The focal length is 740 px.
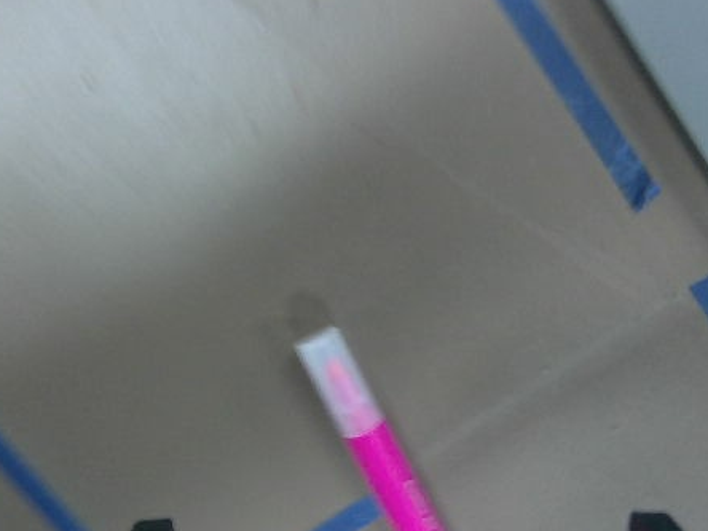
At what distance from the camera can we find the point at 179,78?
0.247 metres

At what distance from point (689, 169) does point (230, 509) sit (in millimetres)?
201

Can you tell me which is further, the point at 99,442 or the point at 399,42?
the point at 99,442

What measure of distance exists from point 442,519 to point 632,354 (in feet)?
0.297

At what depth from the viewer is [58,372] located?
0.269 m

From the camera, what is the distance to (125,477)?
10.86 inches

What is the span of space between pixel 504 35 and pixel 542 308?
0.092 m

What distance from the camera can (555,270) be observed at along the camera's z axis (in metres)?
0.254

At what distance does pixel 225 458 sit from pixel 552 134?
0.535 ft

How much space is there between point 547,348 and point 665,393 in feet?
0.145

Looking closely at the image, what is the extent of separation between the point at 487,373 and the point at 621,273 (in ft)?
0.187

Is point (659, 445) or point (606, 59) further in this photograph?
point (659, 445)

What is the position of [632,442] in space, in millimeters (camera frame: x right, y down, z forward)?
(99, 63, 264)

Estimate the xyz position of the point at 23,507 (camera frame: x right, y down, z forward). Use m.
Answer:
(-0.126, 0.093, 0.280)

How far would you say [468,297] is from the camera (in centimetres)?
25.7

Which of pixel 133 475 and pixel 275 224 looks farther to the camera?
pixel 133 475

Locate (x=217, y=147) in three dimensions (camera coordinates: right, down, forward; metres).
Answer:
(-0.046, -0.040, 0.251)

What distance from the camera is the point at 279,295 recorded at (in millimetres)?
260

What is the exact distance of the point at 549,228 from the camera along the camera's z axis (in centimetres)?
25.1

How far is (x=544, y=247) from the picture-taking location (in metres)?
0.252

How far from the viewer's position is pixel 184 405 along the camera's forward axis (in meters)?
0.269
